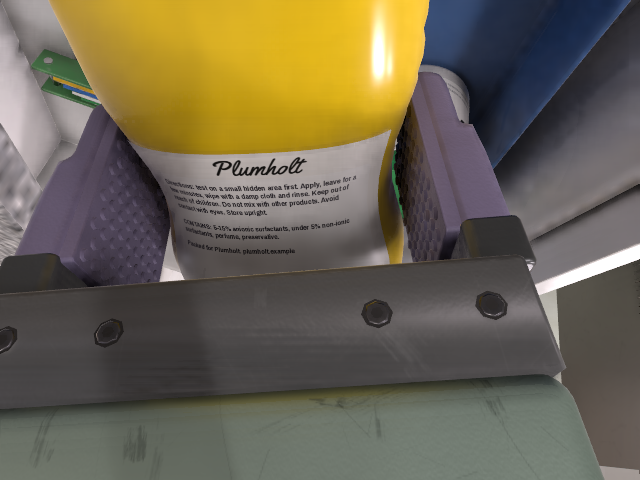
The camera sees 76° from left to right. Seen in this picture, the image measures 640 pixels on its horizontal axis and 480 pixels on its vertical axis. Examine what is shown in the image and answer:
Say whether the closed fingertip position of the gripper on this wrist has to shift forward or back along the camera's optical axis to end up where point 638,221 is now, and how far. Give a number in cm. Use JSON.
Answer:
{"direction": "forward", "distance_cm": 10.4}

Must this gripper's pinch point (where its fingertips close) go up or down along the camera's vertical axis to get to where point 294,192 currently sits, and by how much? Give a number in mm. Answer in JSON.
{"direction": "down", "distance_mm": 20}

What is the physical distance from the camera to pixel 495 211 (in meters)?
0.081

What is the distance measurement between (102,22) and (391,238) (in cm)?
8.7

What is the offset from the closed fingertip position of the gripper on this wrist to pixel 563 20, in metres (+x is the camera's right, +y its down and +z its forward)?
(0.168, -0.108, 0.133)

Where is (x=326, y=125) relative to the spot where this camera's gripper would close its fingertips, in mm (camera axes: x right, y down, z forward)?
(15, 7, -42)

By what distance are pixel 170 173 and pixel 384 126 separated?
0.052 metres

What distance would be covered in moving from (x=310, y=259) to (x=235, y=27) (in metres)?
0.062

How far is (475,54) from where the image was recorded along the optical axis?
0.325 meters

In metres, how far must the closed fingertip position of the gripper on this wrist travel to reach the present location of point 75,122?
0.518

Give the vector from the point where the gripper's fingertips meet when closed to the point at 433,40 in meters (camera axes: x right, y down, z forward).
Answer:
(0.103, -0.126, 0.195)

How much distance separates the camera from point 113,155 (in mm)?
103

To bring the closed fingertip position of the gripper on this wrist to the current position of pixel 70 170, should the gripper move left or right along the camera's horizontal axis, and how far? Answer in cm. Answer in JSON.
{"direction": "left", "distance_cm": 4.6}

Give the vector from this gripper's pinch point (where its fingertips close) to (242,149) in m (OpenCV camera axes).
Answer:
(-0.003, 0.011, -0.037)

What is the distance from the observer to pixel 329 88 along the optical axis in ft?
0.259

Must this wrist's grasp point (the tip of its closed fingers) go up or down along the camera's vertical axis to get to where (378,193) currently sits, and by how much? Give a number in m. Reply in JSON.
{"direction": "down", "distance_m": 0.019}

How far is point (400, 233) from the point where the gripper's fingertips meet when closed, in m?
0.049

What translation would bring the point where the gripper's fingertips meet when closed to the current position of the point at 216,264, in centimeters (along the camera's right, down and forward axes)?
(-1.7, 3.8, -0.7)

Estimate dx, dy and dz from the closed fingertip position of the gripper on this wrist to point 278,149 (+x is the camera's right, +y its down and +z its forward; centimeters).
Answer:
(0.5, 1.1, -3.7)

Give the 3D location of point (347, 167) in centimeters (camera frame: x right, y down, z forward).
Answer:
(0.6, -1.7, 9.6)
